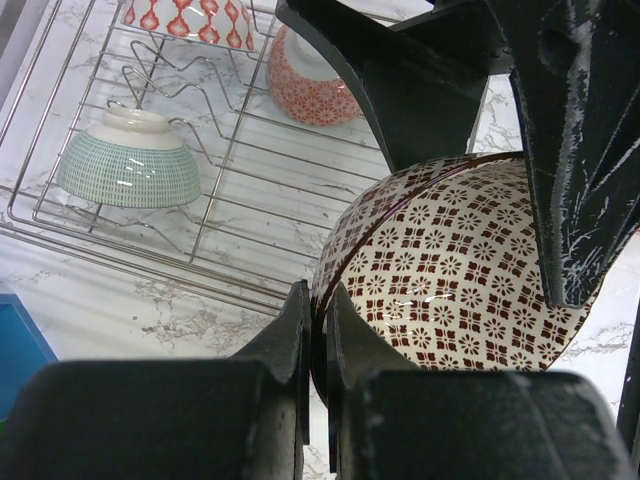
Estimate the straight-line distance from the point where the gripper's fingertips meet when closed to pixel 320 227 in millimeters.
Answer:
251

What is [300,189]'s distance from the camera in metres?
0.40

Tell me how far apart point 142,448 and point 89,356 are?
43.4 cm

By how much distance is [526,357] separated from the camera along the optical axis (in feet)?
0.56

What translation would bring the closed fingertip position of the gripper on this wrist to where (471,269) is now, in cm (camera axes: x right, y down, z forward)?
(6.9, -0.6, 3.3)

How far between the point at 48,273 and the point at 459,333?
415mm

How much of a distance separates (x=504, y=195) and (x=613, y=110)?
0.07m

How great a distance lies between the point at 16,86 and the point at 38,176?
11.1cm

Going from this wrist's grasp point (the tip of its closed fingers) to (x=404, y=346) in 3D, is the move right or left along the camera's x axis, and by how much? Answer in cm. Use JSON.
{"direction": "right", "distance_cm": 3.8}

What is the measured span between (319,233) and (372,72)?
0.25m

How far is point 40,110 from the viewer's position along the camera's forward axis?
43.2 cm

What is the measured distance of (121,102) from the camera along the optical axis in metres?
0.43

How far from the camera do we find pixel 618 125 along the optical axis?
3.67 inches

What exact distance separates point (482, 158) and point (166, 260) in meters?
0.36

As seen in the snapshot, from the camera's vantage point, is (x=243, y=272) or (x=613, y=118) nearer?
(x=613, y=118)

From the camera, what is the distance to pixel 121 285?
399 mm

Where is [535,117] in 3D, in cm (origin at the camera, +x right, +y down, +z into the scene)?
(4.9, -2.9, 9.1)

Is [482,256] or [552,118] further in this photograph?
[482,256]

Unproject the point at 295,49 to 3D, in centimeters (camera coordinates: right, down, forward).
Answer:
(-2.7, -16.8, 34.2)

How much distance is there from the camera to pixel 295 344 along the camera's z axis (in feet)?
0.28

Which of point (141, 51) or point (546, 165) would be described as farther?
point (141, 51)

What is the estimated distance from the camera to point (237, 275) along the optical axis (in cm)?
39.5

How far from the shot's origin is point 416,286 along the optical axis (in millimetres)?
183

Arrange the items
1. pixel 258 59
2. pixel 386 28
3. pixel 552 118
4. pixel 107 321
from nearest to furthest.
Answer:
pixel 552 118
pixel 386 28
pixel 107 321
pixel 258 59

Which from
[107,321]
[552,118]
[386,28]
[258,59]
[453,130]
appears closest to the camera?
[552,118]

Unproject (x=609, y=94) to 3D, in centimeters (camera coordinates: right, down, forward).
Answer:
(6.4, -3.3, 8.8)

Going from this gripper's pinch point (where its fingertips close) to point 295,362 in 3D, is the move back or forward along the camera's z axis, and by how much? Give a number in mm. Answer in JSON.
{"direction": "back", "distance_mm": 75}
